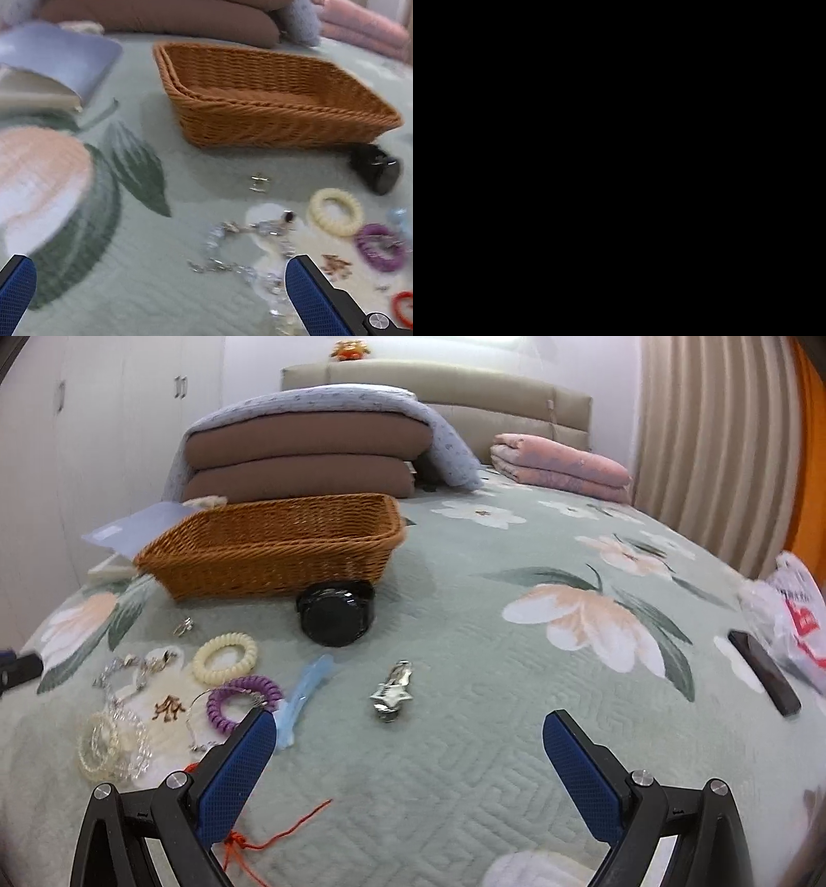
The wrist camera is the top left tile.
[request] Of the spot at (233, 273) and the spot at (20, 145), which lies nearer to the camera?
[reply] spot at (233, 273)
[request] What's the range from the camera to the spot at (128, 91)? Give it in cm.
[reply] 37.2
[request] how far away is the spot at (382, 158) from the camera in this shot
Give it in cm.
[reply] 28.1
